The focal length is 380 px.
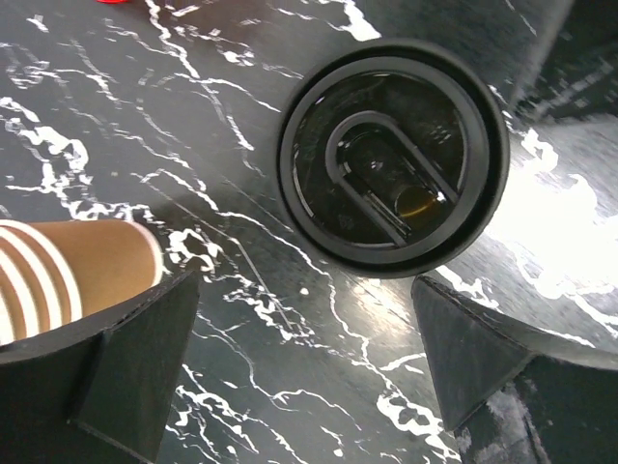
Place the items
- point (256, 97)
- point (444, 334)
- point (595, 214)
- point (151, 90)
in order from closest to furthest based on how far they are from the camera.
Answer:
point (444, 334) → point (595, 214) → point (256, 97) → point (151, 90)

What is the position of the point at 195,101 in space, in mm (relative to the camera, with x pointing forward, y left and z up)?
(258, 79, 92)

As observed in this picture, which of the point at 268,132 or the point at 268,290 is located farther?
the point at 268,290

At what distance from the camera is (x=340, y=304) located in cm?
25.5

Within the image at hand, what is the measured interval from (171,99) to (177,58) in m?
0.03

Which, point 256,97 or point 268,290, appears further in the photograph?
point 268,290

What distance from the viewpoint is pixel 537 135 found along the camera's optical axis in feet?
0.67

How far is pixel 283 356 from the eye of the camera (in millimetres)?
276

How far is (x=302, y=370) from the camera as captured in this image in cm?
27.3

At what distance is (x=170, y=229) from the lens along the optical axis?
282mm

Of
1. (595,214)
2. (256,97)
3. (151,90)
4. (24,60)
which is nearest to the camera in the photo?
(595,214)

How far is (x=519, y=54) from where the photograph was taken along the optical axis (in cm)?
20.0

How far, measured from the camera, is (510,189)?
214 mm

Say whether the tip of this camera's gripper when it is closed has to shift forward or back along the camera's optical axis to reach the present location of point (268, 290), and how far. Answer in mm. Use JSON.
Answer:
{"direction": "forward", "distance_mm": 119}

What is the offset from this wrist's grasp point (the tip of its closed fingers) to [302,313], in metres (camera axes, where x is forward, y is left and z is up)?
(0.115, 0.003, -0.035)

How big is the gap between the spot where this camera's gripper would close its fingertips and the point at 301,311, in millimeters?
120

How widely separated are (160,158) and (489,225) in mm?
226

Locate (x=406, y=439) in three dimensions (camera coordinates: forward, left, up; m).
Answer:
(0.261, -0.067, -0.142)

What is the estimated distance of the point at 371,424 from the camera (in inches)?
10.47

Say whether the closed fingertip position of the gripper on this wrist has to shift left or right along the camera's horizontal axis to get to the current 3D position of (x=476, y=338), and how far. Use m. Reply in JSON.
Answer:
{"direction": "right", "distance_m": 0.044}

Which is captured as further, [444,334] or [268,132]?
[268,132]

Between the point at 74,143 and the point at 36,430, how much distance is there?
0.29 meters

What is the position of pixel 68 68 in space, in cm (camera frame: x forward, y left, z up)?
(28.1, 18.3, 12.6)

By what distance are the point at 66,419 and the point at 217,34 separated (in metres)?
0.24

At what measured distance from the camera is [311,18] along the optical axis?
22.6cm

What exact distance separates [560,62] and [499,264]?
151 millimetres

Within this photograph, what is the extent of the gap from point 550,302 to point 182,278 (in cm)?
20.6
